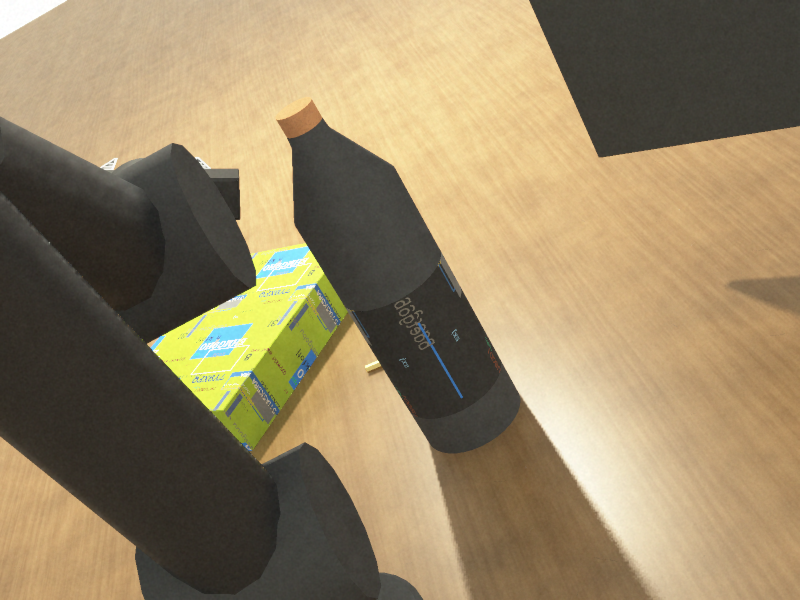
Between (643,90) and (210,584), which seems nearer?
(210,584)

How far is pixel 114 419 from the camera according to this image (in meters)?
0.529

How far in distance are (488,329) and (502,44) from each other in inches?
30.19

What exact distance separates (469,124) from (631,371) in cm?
66.7

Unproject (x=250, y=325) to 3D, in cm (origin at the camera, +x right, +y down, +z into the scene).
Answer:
(-15.8, 2.7, 115.4)

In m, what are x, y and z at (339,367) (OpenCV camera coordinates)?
(-0.062, 0.069, 1.109)

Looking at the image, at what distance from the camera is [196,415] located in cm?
58.3

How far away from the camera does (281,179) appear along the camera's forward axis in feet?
5.419

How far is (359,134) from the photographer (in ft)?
5.410

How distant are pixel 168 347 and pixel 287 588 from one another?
61.1 cm

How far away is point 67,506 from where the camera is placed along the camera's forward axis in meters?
1.144

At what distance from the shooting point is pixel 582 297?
3.288ft

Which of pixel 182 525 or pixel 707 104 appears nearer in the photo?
pixel 182 525

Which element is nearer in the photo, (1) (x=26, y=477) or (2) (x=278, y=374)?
(2) (x=278, y=374)

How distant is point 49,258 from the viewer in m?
0.497

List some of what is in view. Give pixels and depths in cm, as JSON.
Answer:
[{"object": "bottle", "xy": [396, 285], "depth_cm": 81.9}]

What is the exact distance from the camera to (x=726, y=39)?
2.719 feet

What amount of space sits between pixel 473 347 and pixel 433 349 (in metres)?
0.038
